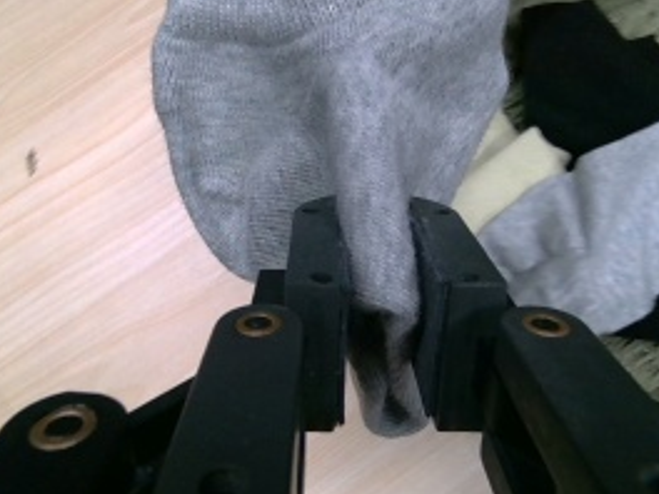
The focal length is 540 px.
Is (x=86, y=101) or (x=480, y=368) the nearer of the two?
(x=480, y=368)

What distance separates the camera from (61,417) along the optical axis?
61 millimetres

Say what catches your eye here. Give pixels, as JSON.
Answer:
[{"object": "grey sock", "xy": [343, 106]}]

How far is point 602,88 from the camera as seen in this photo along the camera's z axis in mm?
263

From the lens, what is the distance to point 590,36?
0.881 ft

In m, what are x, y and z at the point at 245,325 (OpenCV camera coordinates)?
(-0.012, 0.011, 0.076)

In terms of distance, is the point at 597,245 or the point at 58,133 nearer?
the point at 597,245

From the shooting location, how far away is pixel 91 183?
12.09 inches

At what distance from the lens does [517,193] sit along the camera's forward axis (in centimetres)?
24.6

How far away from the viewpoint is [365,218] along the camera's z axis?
0.094 m

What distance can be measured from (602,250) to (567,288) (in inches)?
1.21

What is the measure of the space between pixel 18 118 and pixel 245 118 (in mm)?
264

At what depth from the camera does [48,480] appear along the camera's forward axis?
5.3cm

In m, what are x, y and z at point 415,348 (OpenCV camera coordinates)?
(0.015, 0.018, 0.096)

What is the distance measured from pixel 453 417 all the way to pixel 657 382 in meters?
0.229

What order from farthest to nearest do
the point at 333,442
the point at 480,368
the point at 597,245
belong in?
the point at 333,442 > the point at 597,245 > the point at 480,368

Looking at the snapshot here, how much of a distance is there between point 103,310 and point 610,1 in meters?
0.330

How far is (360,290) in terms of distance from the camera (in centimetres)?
9.4
